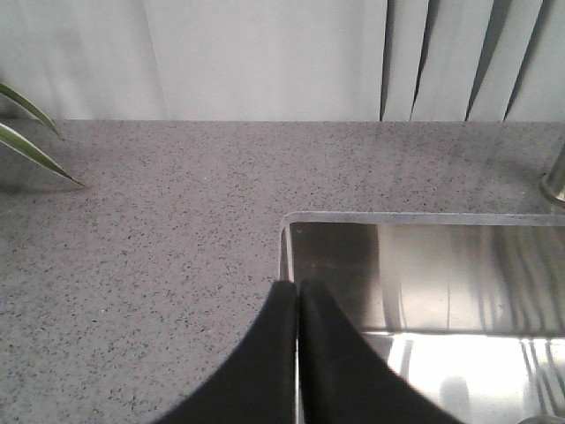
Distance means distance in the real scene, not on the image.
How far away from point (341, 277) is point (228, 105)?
24.8 cm

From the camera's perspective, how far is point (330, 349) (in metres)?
0.078

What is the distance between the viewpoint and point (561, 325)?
1.651ft

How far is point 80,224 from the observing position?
41.9 cm

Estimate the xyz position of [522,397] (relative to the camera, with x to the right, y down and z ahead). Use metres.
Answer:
(0.268, 0.220, 0.471)

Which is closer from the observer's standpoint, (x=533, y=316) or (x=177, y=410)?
(x=177, y=410)

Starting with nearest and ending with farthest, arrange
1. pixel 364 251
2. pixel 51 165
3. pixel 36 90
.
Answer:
pixel 51 165, pixel 364 251, pixel 36 90

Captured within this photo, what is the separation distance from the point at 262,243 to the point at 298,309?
30.4cm

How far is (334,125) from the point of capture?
0.542 meters

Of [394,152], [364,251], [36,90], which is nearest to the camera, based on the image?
[364,251]

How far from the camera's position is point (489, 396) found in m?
0.444

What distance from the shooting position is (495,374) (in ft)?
1.658

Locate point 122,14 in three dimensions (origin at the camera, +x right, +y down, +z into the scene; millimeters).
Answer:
(-162, -193, 475)

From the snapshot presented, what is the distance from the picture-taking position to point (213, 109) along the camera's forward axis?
0.544m

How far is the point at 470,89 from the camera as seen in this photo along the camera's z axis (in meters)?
0.518

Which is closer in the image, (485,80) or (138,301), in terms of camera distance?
(138,301)

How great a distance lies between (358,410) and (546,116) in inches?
23.46

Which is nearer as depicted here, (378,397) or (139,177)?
(378,397)

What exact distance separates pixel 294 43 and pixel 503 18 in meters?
0.223

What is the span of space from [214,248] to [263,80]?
227 millimetres

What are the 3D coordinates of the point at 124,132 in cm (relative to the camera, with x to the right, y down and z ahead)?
(-18.0, -7.5, 53.5)

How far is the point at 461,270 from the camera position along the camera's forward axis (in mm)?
475

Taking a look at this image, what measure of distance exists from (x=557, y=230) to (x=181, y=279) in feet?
1.198
